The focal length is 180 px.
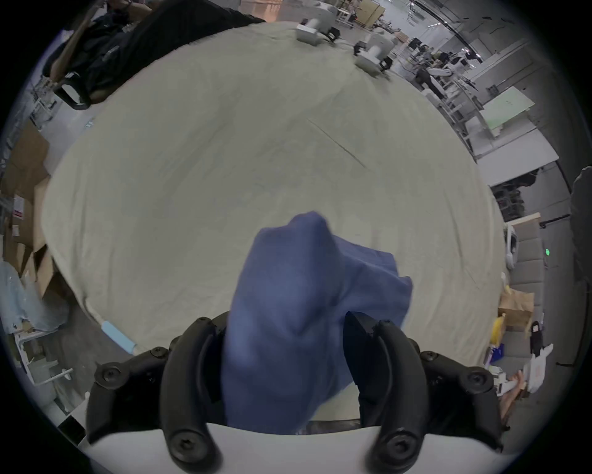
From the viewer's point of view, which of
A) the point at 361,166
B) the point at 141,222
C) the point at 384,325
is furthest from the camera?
the point at 361,166

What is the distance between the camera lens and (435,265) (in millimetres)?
276

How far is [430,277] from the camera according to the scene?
0.265 meters

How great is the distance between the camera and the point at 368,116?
29.7cm

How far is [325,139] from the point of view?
0.240 meters

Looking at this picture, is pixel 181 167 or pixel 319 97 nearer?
pixel 181 167

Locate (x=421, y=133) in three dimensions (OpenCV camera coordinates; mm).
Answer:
(373, -313, 373)

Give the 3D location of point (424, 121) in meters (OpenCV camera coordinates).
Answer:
(0.454, -0.410, 0.416)

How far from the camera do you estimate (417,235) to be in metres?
0.266

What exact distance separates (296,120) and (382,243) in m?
0.227

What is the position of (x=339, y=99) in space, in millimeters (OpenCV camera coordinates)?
(91, -288, 283)

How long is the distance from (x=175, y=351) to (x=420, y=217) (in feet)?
1.246

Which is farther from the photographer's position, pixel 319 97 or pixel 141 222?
pixel 319 97

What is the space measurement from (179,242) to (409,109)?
70.3 centimetres

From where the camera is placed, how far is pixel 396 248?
0.789ft

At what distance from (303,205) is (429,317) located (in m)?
0.319

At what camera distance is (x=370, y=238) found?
226 millimetres

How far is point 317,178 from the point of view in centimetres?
21.9

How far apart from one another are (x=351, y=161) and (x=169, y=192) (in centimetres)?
27.4

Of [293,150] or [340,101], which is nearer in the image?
[293,150]

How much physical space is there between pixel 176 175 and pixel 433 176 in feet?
1.758

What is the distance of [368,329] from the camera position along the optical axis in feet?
0.285

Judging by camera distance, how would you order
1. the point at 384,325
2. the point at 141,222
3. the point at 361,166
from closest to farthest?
the point at 384,325 → the point at 141,222 → the point at 361,166
